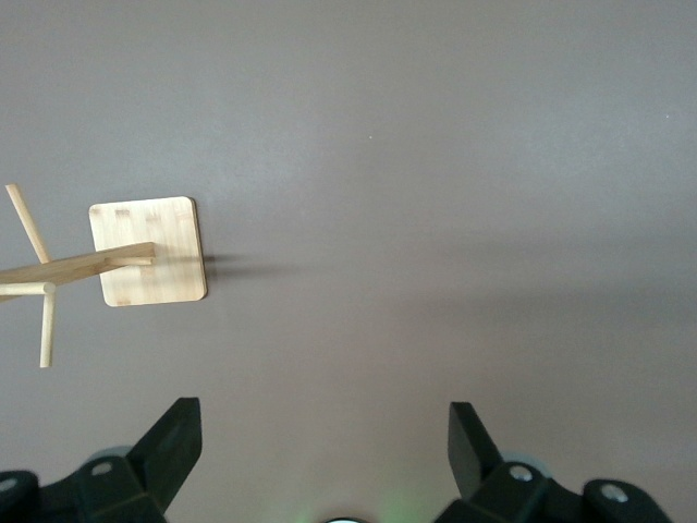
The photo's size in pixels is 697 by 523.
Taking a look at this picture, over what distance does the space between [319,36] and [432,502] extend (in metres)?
0.763

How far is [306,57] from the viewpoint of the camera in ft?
1.982

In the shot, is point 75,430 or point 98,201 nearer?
point 98,201

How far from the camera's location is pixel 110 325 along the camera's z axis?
26.45 inches

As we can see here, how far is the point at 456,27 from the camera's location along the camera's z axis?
1.952 feet

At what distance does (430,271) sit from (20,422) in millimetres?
724

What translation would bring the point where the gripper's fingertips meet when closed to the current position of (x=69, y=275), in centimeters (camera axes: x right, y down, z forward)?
(-28.2, -5.3, 26.9)

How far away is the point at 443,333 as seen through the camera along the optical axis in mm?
667

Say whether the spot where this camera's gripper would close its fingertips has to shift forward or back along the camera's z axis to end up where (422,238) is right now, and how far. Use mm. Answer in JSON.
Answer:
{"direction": "forward", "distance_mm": 479}

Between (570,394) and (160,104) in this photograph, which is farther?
(570,394)

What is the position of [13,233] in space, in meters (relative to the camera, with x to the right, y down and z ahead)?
(-0.526, -0.050, 0.650)

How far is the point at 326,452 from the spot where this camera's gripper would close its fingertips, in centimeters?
59.4

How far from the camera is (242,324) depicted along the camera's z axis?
0.669m

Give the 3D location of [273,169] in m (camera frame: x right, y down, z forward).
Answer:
(-0.116, -0.144, 0.630)

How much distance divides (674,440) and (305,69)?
832mm

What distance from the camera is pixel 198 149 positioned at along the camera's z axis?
0.626 meters

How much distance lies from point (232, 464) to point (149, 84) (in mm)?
616

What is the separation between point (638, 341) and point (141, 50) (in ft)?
2.878

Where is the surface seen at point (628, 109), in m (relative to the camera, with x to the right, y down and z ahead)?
(0.404, -0.228, 0.610)

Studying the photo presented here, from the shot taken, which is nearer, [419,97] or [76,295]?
[419,97]

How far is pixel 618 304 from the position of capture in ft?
2.151

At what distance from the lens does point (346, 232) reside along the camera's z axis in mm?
643

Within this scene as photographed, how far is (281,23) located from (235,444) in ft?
2.160

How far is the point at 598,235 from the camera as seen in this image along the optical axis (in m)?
0.639

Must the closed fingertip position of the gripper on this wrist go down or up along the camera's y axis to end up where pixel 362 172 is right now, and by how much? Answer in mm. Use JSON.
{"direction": "up", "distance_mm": 201}
